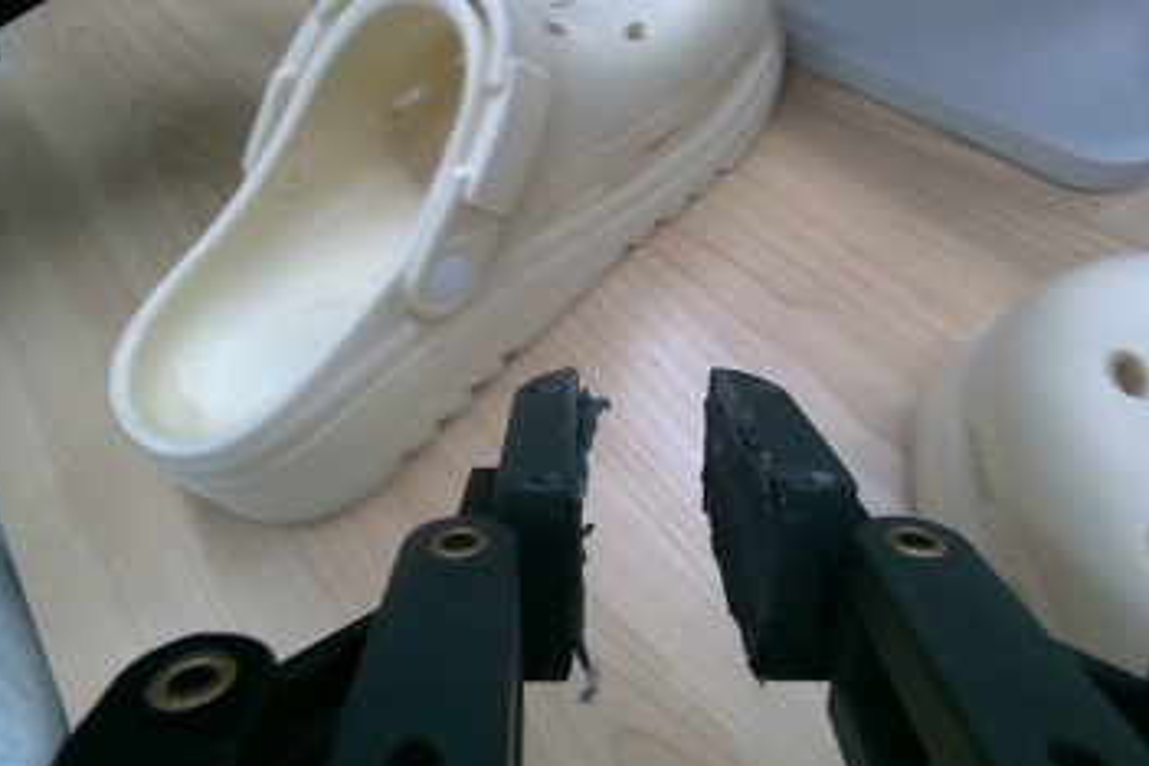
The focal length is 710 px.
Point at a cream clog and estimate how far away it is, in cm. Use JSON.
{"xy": [489, 132], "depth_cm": 17.5}
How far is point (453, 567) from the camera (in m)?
0.068
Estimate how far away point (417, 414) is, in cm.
21.7
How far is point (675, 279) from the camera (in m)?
0.247
